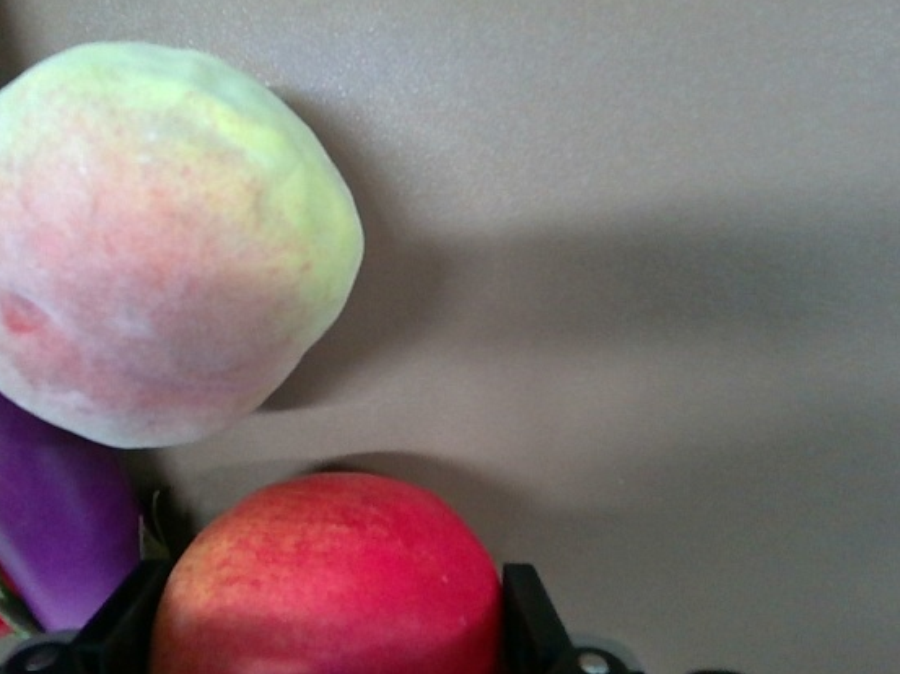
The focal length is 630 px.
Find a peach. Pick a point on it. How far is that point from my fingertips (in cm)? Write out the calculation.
Where the fingertips would meet: pixel (341, 583), depth ≈ 16.4 cm
Peach: pixel (148, 230), depth ≈ 9.5 cm
Ahead = object depth − fingertip depth = 9.5 − 16.4 = -6.9 cm
Right of the fingertips ≈ -2.5 cm
Down from the fingertips ≈ -7.9 cm
Total distance = √(ahead² + right² + down²) = √((-6.9)² + (-2.5)² + (-7.9)²) = 10.8 cm
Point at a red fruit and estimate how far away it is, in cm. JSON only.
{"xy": [331, 612], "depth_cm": 10.9}
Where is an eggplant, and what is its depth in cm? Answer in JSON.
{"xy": [48, 497], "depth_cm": 14.2}
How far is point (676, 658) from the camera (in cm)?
16.5
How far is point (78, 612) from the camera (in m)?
0.150
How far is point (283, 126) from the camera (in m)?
0.111
